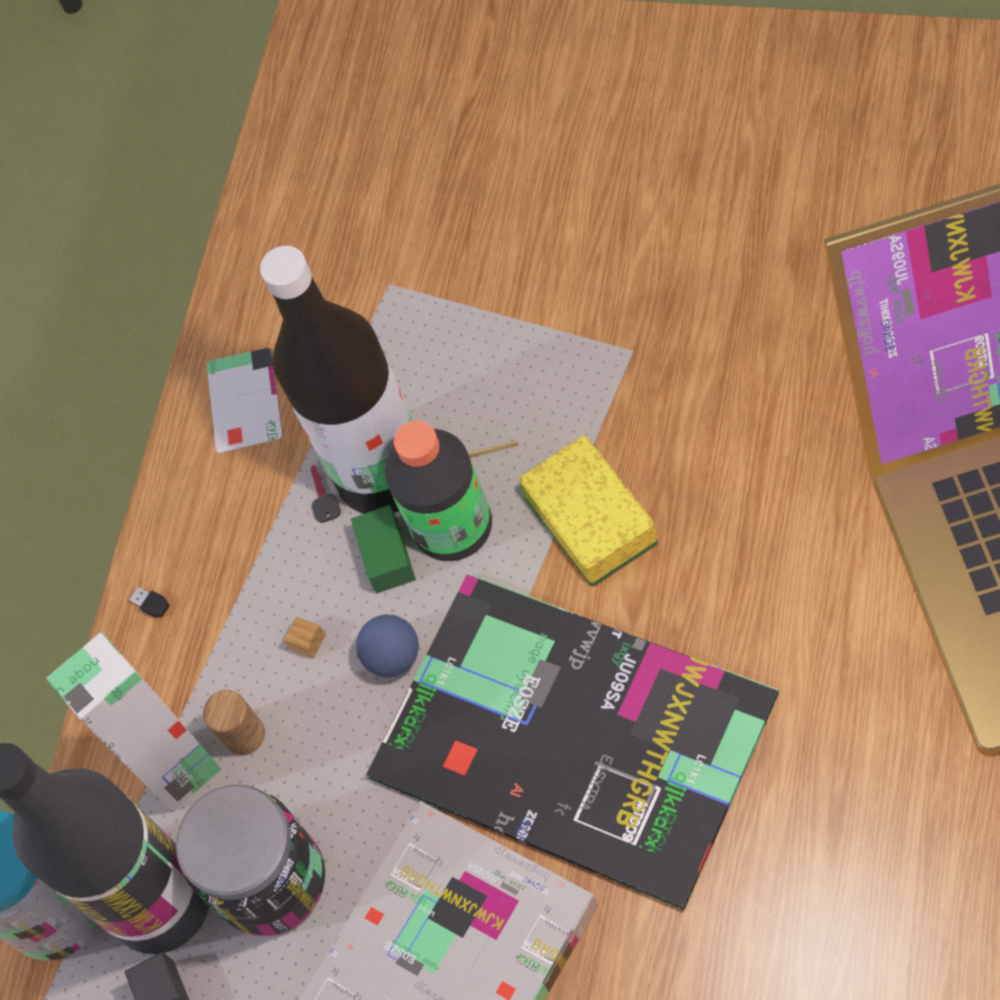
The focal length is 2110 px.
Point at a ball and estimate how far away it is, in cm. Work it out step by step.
Location: (387, 645)
Edge pixels: (356, 645), (418, 645)
Size in pixels = 418 − 356 = 62 px
Real size ≈ 4.5 cm
Distance from the camera = focal length × real size ÷ size in pixels = 2110 × 4.5 ÷ 62 = 153.1 cm
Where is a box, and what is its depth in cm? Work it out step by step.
Location: (133, 722)
Edge pixels: (108, 746), (160, 700)
Size in pixels = √((160 − 108)² + (746 − 700)²) = 69 px
Real size ≈ 4.6 cm
Distance from the camera = focal length × real size ÷ size in pixels = 2110 × 4.6 ÷ 69 = 140.7 cm
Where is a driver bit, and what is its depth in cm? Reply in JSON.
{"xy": [493, 448], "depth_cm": 162.7}
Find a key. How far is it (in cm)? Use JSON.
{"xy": [323, 501], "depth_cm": 163.2}
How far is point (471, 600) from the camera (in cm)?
156.7
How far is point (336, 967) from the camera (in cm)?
144.4
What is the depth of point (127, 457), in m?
2.58
